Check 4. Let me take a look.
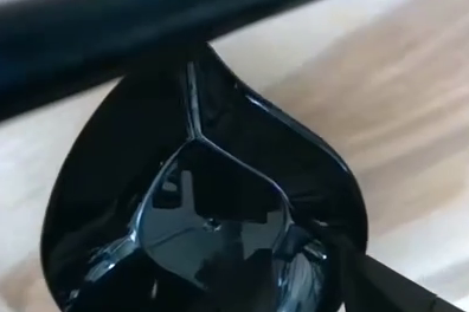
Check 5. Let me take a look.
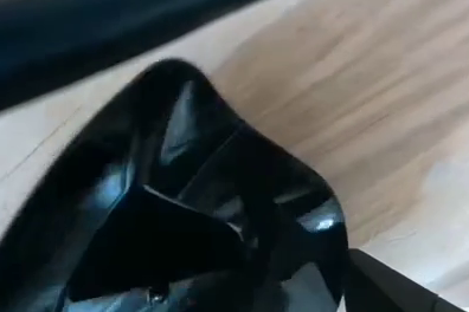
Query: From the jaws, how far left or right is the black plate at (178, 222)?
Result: 37 mm to the left, approximately.
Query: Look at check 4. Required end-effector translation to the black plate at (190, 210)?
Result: Approximately 34 mm to the left, 17 mm up and 3 mm forward.
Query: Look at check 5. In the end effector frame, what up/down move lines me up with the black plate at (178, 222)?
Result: It's 14 mm up.
